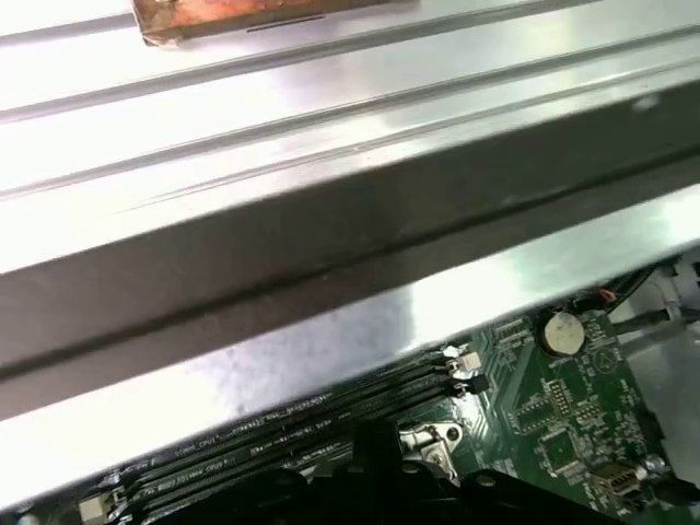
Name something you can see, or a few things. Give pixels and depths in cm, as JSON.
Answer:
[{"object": "case wall", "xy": [328, 273], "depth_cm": 4.2}]

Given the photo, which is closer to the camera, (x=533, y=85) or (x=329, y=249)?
(x=329, y=249)

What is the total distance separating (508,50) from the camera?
0.834 ft

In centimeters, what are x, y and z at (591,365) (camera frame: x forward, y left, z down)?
(20.8, -11.7, 4.7)

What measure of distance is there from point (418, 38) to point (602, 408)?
220 mm

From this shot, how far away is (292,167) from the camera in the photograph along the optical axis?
0.718 feet

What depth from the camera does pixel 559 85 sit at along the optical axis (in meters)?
0.252

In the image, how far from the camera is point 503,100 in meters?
0.245

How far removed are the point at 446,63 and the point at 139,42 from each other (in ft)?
0.549

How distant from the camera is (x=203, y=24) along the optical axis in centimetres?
22.3

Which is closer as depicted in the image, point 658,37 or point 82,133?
point 82,133

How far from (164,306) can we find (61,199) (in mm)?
203

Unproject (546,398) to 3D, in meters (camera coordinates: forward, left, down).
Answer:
(0.201, -0.092, 0.061)

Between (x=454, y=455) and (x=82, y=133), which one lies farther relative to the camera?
(x=82, y=133)

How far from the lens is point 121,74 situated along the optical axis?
22.0cm

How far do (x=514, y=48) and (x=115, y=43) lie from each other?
22.2 cm

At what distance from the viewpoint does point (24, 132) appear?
207 mm

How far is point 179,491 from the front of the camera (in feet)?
0.556
